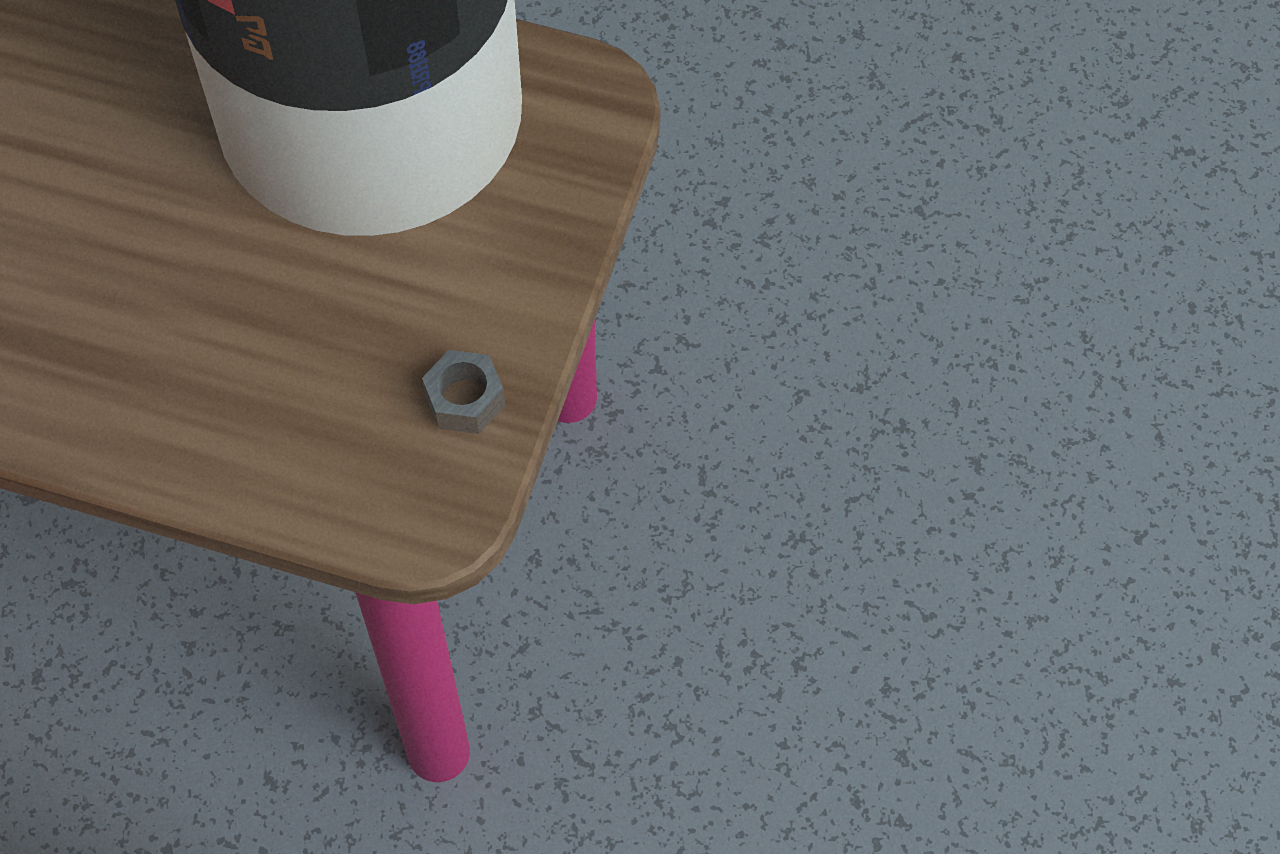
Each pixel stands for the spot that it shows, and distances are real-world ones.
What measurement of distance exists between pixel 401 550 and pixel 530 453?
29 mm

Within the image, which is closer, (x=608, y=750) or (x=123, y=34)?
(x=123, y=34)

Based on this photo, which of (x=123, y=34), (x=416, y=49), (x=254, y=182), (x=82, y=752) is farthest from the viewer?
(x=82, y=752)

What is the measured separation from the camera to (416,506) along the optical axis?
0.354 m

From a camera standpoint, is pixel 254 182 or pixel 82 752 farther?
pixel 82 752

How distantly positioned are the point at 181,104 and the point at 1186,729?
0.897ft

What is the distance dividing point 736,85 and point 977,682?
0.609 ft

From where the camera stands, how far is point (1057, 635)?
1.604 feet

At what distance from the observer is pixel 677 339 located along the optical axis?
1.725 ft

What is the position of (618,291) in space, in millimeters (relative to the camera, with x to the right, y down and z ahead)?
(-6, -36, 532)

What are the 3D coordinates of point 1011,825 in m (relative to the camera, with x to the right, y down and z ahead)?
(0.087, 0.093, 0.467)

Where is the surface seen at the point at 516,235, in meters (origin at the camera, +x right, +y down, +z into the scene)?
(-0.023, -0.036, 0.379)

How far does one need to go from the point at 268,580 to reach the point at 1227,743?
0.236m

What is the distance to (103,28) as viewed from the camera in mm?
401

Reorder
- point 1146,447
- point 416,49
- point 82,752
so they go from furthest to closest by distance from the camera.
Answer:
point 1146,447, point 82,752, point 416,49

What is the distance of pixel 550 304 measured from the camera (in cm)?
37.3

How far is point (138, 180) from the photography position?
384mm

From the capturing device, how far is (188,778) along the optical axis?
471 millimetres

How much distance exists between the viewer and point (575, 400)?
504 millimetres

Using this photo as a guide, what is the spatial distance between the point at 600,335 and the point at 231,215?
0.161 meters

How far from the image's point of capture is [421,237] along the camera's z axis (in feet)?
1.244

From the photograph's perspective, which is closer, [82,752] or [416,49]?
[416,49]
